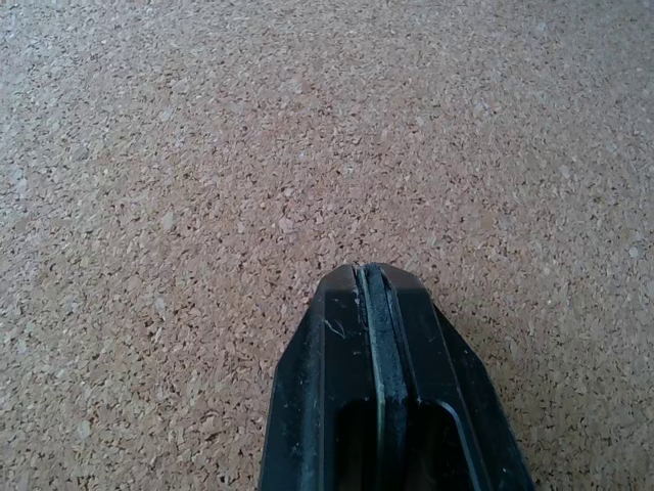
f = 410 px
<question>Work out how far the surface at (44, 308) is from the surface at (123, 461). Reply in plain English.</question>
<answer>Straight line: 44 mm.</answer>
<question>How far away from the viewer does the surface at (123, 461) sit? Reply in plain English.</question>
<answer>It's 89 mm away.</answer>
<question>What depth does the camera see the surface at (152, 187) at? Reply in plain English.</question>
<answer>119 mm, roughly.</answer>
